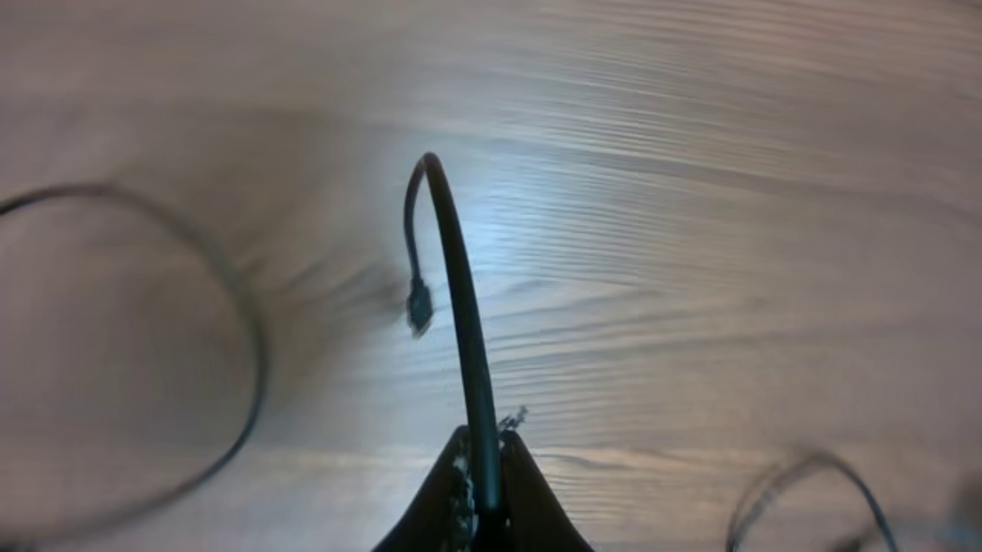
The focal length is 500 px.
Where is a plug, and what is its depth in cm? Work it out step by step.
Position in the image: (418, 304)
Endpoints: (419, 279), (419, 336)
Size in the image = 336 - 279 = 57 px
Real size ≈ 3.7 cm
Depth = focal length * real size / size in the image = 500 * 3.7 / 57 = 32.5 cm
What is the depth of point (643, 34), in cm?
34.2
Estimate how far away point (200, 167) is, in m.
0.29
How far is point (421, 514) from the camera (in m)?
0.06
